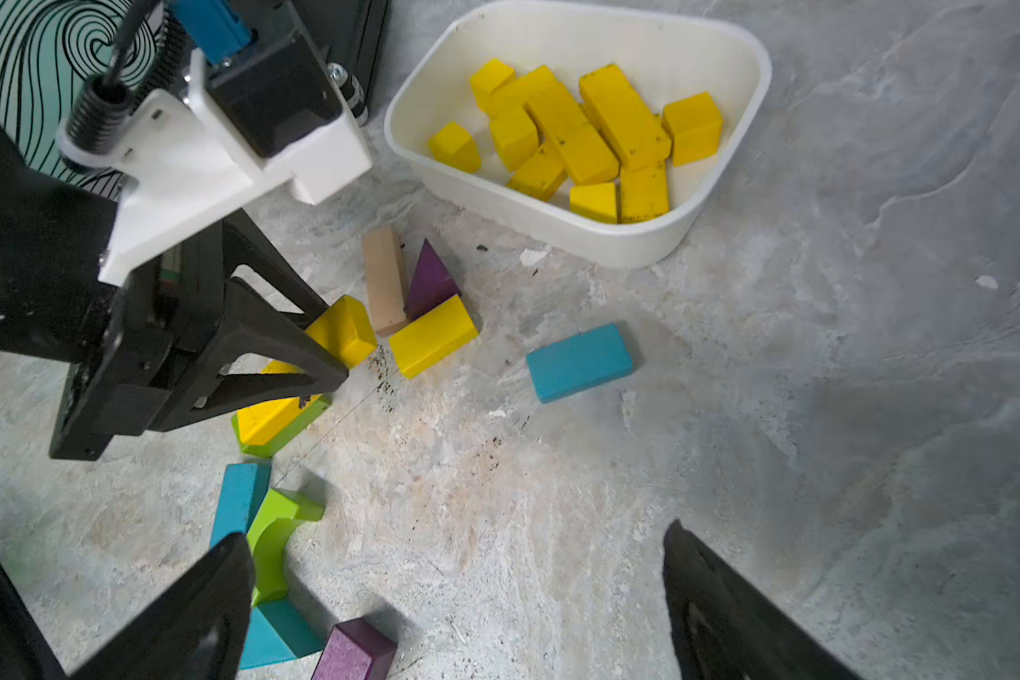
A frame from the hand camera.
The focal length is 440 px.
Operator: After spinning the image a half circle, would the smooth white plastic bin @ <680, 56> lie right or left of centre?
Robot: left
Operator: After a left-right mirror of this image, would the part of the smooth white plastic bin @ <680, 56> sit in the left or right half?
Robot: left
